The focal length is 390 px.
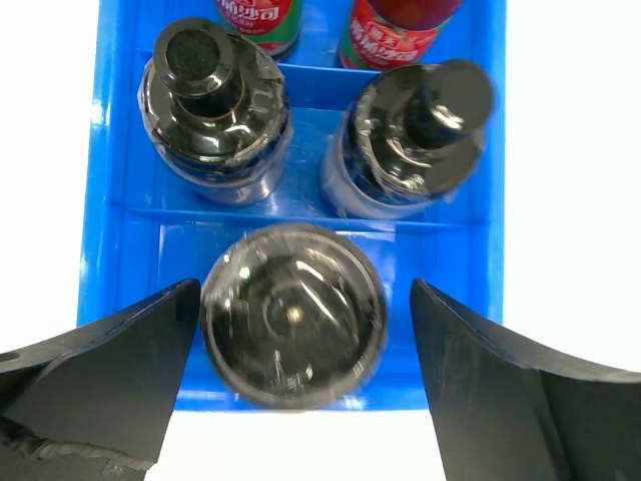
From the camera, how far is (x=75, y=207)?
9.89 inches

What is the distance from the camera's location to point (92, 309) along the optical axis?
0.171m

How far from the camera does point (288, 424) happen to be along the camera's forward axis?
0.261 m

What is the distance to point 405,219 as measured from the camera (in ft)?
0.766

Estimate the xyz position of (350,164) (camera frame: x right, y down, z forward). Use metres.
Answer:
(0.013, -0.035, 0.170)

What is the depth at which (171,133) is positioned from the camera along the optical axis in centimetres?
14.8

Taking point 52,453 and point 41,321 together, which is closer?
point 52,453

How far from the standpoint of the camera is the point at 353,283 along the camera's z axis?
12.6cm

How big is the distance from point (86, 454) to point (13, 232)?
227 mm

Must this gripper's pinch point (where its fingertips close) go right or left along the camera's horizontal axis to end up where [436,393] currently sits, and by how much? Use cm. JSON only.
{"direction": "right", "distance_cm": 4.1}

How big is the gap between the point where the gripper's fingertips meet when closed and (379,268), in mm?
126

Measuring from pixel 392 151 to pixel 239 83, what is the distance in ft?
0.200

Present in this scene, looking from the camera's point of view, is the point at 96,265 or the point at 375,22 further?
the point at 375,22

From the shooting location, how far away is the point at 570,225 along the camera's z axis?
0.954 feet

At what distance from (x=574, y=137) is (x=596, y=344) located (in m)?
0.156

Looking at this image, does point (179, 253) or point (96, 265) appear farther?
point (179, 253)

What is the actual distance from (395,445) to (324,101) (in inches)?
9.29

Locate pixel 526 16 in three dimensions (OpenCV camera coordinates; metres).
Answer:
(0.156, -0.175, 0.294)

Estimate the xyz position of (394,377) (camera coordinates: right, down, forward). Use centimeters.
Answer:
(3.7, 6.6, 19.6)

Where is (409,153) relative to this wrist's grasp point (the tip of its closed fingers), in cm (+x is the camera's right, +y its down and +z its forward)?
(4.0, -5.2, 0.1)

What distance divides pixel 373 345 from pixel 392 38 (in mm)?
156

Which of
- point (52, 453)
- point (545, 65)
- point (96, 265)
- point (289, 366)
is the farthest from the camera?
point (545, 65)

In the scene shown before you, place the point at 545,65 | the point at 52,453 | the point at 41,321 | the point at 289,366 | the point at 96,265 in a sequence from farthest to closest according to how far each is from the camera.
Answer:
the point at 545,65 > the point at 41,321 > the point at 96,265 > the point at 289,366 > the point at 52,453

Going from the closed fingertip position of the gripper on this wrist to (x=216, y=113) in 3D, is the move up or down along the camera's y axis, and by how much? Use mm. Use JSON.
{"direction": "up", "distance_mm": 63}

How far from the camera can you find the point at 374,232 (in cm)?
26.8

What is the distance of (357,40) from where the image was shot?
0.216m

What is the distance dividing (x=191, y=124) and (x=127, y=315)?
2.92 inches
